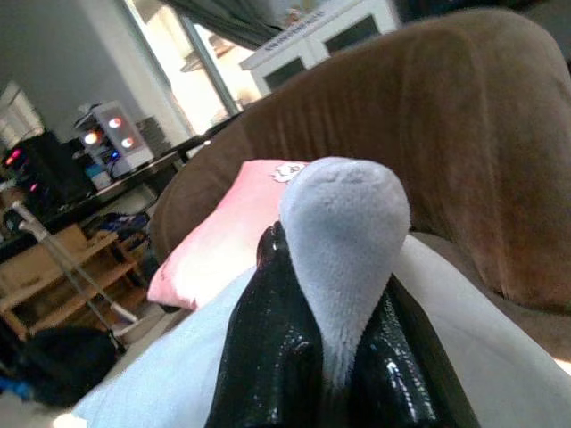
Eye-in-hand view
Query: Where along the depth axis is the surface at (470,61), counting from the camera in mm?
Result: roughly 452 millimeters
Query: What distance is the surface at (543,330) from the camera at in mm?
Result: roughly 384 millimeters
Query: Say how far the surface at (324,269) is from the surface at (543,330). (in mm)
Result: roughly 435 millimeters
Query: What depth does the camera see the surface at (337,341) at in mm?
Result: roughly 60 millimeters
